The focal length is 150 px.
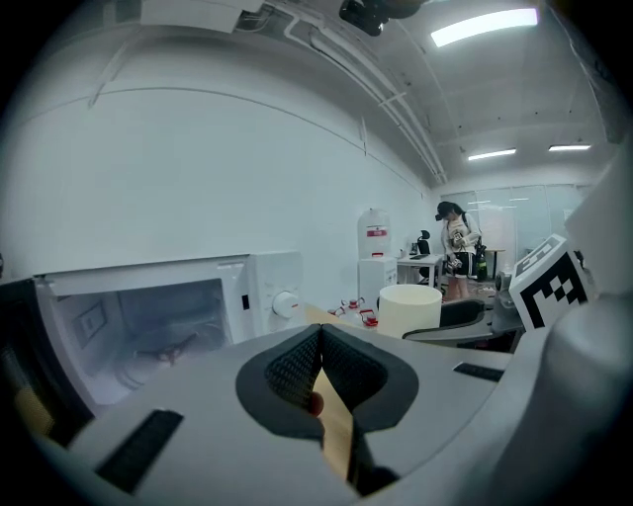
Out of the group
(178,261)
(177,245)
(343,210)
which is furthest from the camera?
(343,210)

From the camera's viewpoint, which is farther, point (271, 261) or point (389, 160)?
point (389, 160)

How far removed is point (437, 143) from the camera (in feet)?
9.151

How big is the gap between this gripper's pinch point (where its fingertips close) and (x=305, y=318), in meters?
0.160

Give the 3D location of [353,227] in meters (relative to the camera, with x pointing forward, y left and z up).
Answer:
(1.439, -0.357, 0.243)

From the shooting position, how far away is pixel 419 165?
10.915ft

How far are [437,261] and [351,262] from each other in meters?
1.369

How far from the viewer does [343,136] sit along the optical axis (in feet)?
4.488

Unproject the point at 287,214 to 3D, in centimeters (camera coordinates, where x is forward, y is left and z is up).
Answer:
(99.3, 20.5, 25.6)

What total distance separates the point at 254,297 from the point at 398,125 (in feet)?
9.071

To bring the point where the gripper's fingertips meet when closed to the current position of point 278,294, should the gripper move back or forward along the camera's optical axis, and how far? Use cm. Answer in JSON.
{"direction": "forward", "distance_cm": 10.4}

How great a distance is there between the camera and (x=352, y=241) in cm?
142.8

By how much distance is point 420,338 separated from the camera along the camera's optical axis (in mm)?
117

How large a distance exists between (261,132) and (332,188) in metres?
0.721

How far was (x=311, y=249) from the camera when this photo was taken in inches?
44.13

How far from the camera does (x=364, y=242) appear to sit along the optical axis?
143.7 cm

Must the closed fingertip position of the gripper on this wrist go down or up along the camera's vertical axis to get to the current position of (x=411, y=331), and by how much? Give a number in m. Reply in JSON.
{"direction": "down", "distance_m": 0.033}

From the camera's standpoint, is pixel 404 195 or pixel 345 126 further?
pixel 404 195

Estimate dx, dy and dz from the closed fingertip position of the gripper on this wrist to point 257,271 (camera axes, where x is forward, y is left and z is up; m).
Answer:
(0.084, 0.089, 0.028)

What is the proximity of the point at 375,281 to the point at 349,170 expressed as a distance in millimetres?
1139

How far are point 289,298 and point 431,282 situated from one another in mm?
2028

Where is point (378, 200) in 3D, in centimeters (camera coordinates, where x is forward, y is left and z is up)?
(175.3, -76.8, 66.1)

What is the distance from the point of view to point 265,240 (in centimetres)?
90.1

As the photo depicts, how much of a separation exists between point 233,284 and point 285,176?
97.3 centimetres

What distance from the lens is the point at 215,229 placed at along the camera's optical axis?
72.0cm

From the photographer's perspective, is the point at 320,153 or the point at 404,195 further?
the point at 404,195

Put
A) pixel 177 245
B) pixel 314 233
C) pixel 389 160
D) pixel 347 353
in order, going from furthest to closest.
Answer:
pixel 389 160 → pixel 314 233 → pixel 177 245 → pixel 347 353
